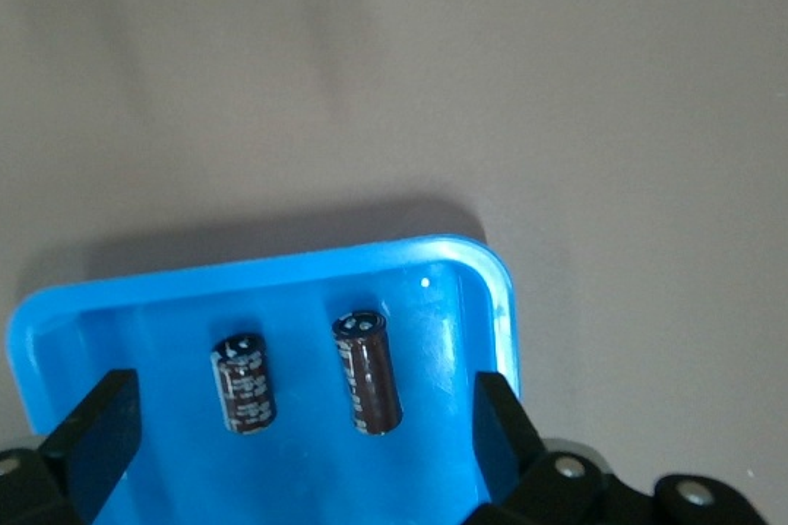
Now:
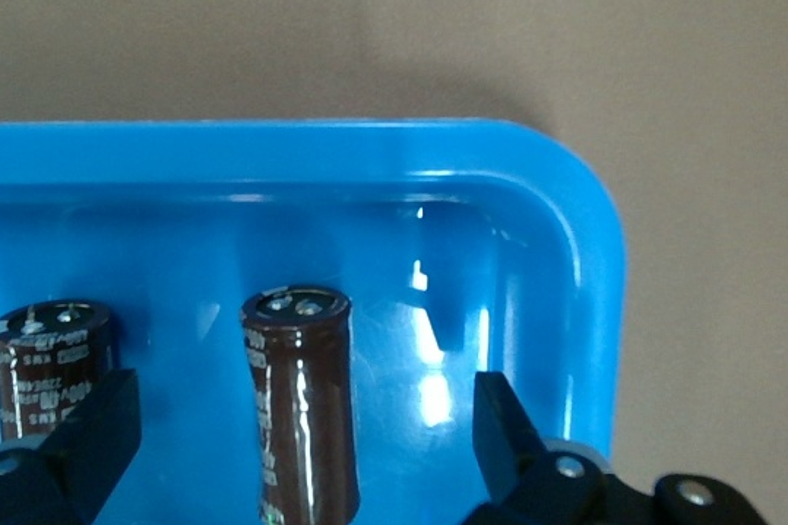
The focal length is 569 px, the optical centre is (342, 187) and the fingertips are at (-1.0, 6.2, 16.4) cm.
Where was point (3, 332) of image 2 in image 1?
[221, 358]
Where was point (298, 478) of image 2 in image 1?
[372, 407]
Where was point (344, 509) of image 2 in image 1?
[395, 417]
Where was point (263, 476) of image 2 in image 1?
[354, 407]
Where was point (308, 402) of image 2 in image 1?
[372, 371]
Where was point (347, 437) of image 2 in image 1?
[392, 385]
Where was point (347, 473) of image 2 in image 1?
[395, 401]
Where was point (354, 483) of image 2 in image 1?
[399, 405]
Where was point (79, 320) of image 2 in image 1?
[252, 346]
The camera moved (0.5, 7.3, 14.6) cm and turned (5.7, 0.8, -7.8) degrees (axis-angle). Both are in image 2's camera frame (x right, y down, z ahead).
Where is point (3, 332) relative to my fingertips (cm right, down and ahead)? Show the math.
Match in image 1: (221, 358)
Lens distortion: small
Without the rotation = (221, 358) rotated by (-5.7, -0.8, 7.8) degrees = (181, 403)
Disparity in x = 181 − 3 = 178 px
Pixels from centre = 181 − 342 = -161 px
Depth = (focal length × move right − pixels from centre × move ahead) / disparity = (569 × 0.5 − (-161) × 14.6) / 178 = (284.5 − (-2350.6)) / 178 = 2635.1 / 178 = 14.8 cm
Right of the camera = (x − centre x) × depth / focal length = (3 − 342) × 14.8 / 569 = -8.8 cm
Down from the camera = (y − centre y) × depth / focal length = (332 − 187) × 14.8 / 569 = 3.8 cm
Offset = (right, down, depth) − fingertips = (-8.8, 3.8, 14.8) − (-1.0, 6.2, 16.4) = (-7.8, -2.4, -1.6) cm
Is that point where the fingertips would close? no
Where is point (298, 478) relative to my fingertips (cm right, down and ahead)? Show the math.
Match in image 1: (372, 407)
Lens distortion: small
Without the rotation = (372, 407) rotated by (-5.7, -0.8, 7.8) degrees = (330, 476)
Disparity in x = 330 − 298 = 32 px
Pixels from centre = 330 − 342 = -12 px
Depth = (focal length × move right − pixels from centre × move ahead) / disparity = (569 × 0.5 − (-12) × 14.6) / 32 = (284.5 − (-175.2)) / 32 = 459.7 / 32 = 14.4 cm
Right of the camera = (x − centre x) × depth / focal length = (298 − 342) × 14.4 / 569 = -1.1 cm
Down from the camera = (y − centre y) × depth / focal length = (478 − 187) × 14.4 / 569 = 7.4 cm
Offset = (right, down, depth) − fingertips = (-1.1, 7.4, 14.4) − (-1.0, 6.2, 16.4) = (-0.1, 1.2, -2.0) cm
Is that point where the fingertips would close? yes
